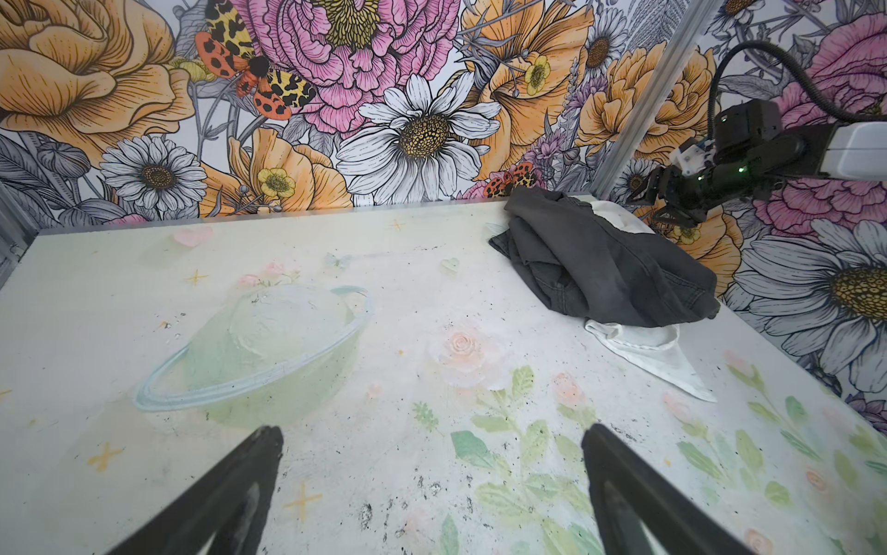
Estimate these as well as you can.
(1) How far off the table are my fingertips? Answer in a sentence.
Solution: The tips are 26.3 centimetres up.
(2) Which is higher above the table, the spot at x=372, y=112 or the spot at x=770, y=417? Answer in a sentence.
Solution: The spot at x=372, y=112 is higher.
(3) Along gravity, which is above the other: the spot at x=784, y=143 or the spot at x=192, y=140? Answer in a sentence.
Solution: The spot at x=784, y=143 is higher.
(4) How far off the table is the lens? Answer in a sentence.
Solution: It's 36.3 centimetres up.
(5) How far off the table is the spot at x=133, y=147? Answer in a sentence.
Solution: It's 10.2 centimetres up.
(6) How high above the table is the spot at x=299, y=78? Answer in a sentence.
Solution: It's 20.5 centimetres up.
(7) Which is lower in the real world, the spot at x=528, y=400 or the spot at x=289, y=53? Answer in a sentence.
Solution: The spot at x=528, y=400 is lower.
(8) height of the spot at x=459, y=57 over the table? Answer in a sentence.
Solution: Its height is 25.6 centimetres.
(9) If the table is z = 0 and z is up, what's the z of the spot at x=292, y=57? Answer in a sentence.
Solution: It's 23.1 centimetres up.
